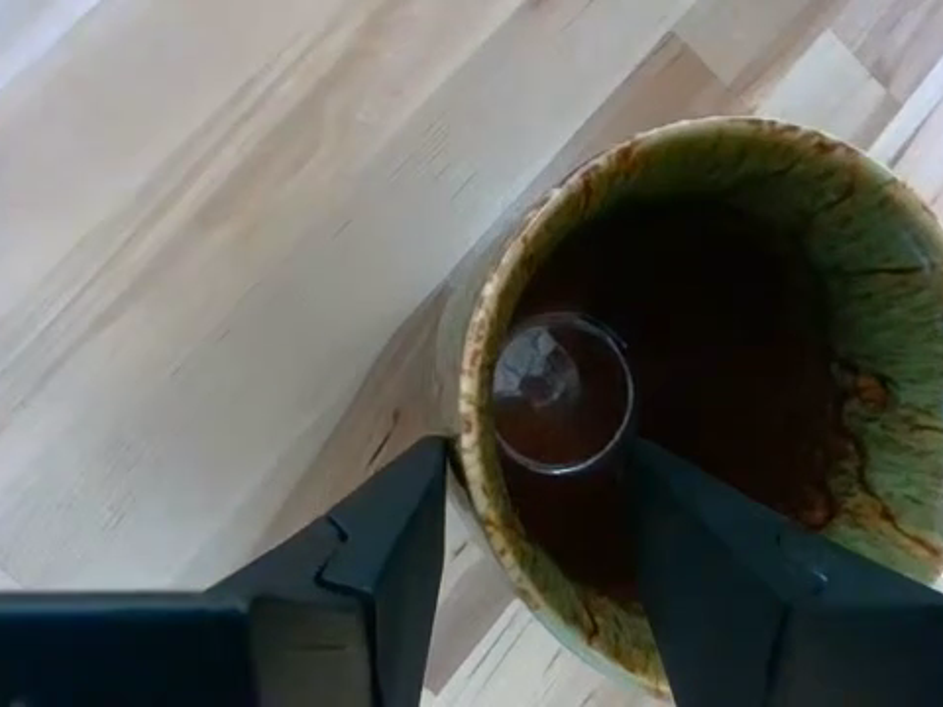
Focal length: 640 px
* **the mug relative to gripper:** right 7.7 cm, up 0.1 cm, forward 1.3 cm
